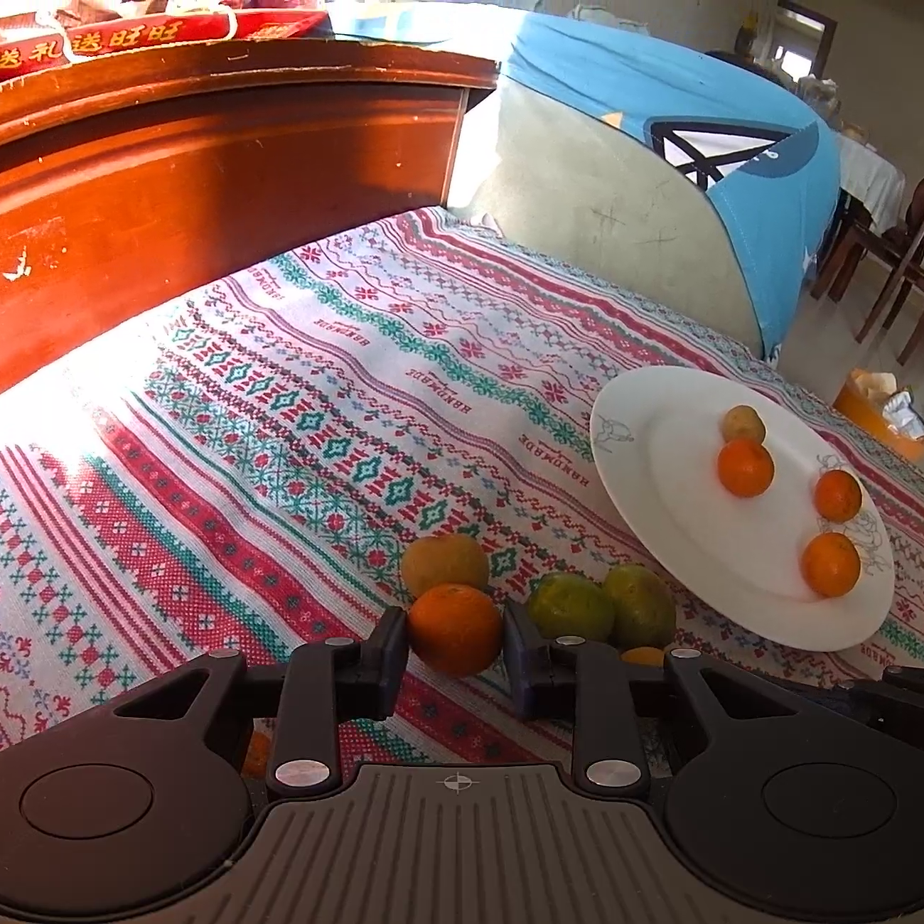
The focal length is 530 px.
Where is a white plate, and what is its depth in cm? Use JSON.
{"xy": [686, 512], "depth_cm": 23.8}
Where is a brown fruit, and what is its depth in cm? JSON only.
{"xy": [445, 562], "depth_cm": 17.6}
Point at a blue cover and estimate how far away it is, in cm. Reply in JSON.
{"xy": [764, 219], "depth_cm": 31.1}
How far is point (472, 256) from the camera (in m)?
0.39
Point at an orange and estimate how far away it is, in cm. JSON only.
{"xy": [455, 627], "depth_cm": 13.6}
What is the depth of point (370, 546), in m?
0.20
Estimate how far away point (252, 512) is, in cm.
19.6
